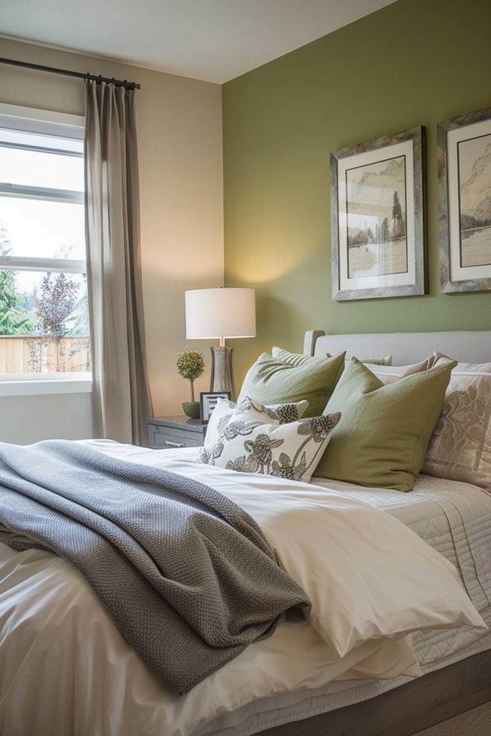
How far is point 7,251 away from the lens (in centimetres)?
492

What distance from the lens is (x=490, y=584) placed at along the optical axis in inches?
108

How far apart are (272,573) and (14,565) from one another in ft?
2.25

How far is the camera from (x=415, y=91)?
4145 millimetres

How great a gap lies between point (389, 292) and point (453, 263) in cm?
43

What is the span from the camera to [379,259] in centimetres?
432

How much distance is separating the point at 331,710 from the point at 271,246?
3.37 metres

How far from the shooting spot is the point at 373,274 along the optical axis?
437cm

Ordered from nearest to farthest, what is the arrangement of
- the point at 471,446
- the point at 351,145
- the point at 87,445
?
the point at 471,446 < the point at 87,445 < the point at 351,145

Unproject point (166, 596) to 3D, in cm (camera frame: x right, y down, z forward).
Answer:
(-18, 52, 191)

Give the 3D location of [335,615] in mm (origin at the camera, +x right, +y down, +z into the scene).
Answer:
(223, 610, 2053)

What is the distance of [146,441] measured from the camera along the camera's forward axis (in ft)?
16.9

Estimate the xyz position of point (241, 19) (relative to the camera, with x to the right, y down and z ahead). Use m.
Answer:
(-0.02, -1.86, 4.44)

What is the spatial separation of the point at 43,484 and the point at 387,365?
173 centimetres

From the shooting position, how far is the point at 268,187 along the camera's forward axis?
518cm

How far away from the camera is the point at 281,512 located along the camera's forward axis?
2.36m

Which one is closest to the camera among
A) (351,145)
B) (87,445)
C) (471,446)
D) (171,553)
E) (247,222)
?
(171,553)

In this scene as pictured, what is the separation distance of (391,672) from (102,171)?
3.67m

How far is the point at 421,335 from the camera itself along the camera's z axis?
387cm

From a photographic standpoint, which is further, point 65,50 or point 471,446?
point 65,50

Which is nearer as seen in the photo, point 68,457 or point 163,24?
point 68,457

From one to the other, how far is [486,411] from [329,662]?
4.17 feet

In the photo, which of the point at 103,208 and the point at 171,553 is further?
the point at 103,208
